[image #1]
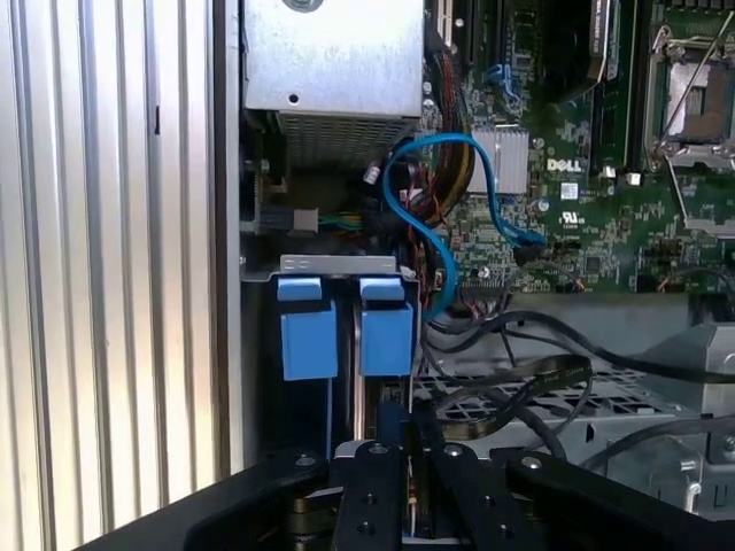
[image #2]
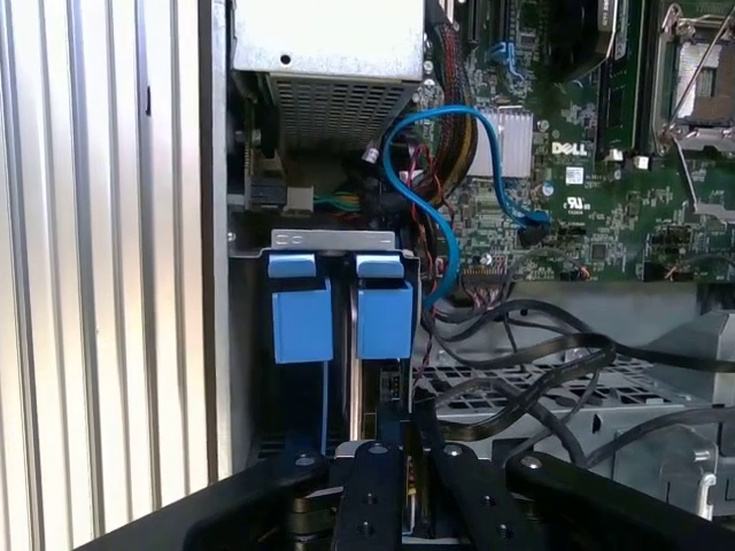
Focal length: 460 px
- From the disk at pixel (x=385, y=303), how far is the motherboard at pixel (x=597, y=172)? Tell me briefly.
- My estimate is 0.234 meters.
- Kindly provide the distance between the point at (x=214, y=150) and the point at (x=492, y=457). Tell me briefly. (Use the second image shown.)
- 0.202 meters or so.
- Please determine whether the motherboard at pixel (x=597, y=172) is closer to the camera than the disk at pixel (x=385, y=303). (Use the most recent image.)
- No
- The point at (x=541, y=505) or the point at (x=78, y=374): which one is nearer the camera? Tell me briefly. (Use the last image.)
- I'd say the point at (x=541, y=505).
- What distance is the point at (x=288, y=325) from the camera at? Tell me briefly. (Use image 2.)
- Depth: 0.163 meters.
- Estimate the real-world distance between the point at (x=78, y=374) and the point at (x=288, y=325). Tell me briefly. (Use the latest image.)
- They're about 0.218 meters apart.
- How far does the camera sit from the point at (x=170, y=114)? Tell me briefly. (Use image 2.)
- 0.294 meters or so.
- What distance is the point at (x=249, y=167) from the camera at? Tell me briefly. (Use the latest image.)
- 0.172 meters from the camera.
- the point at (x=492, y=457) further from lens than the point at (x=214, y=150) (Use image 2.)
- Yes
